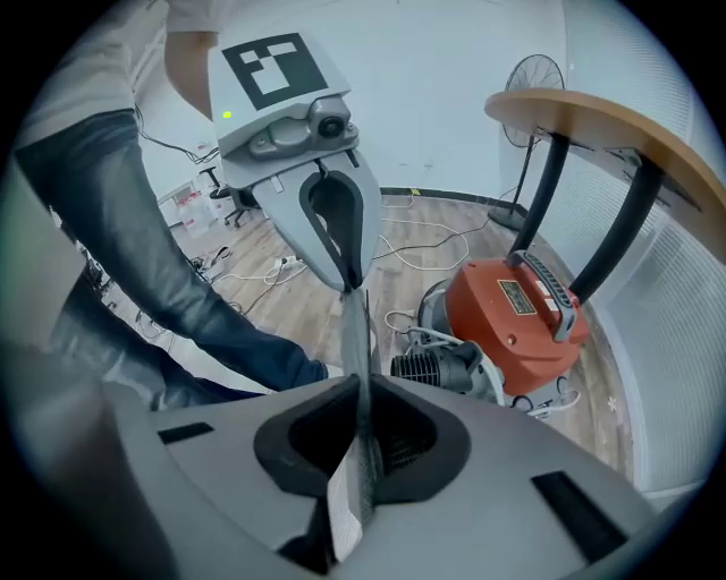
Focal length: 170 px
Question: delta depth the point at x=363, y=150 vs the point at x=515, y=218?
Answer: 0.7 feet

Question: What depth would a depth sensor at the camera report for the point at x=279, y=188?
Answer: 0.3 feet

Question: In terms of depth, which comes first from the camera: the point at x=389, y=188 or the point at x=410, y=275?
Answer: The point at x=410, y=275

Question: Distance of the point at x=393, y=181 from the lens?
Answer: 5.2 feet

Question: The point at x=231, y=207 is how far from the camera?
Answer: 5.9 feet

